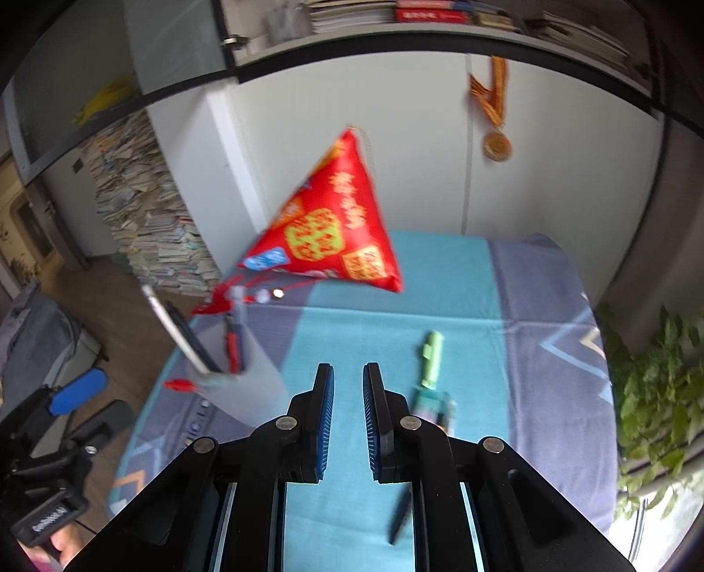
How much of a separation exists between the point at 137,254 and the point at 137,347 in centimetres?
51.0

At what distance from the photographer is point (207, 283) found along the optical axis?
1.126 meters

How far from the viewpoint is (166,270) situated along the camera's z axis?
3.806ft

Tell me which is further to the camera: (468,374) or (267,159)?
(267,159)

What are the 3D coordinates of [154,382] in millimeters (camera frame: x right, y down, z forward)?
(-840, 350, 908)

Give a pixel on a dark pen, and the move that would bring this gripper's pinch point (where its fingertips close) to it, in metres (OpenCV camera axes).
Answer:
(401, 519), offset (0.043, 0.153, 0.046)

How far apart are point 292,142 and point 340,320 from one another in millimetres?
465

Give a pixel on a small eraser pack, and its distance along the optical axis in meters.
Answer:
(434, 407), 0.237 meters

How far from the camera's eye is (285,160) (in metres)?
0.590

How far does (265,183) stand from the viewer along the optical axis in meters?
0.655

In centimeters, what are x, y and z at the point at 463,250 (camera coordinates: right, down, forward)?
(17.8, -7.9, 39.1)

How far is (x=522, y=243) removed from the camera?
386 millimetres

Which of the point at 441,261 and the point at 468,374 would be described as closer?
the point at 468,374

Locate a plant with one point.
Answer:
[660, 387]

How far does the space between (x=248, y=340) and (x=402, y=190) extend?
513 mm

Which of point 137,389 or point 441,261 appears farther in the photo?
point 137,389

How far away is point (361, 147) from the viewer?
1.734 ft

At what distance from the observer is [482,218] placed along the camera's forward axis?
578 mm

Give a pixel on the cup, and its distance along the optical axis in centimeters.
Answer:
(247,374), 19.6 centimeters

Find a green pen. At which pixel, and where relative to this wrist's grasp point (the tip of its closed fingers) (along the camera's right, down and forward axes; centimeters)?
(429,359), offset (8.3, 2.5, 14.2)

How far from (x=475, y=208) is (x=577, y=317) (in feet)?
1.253

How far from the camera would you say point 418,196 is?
0.587 metres
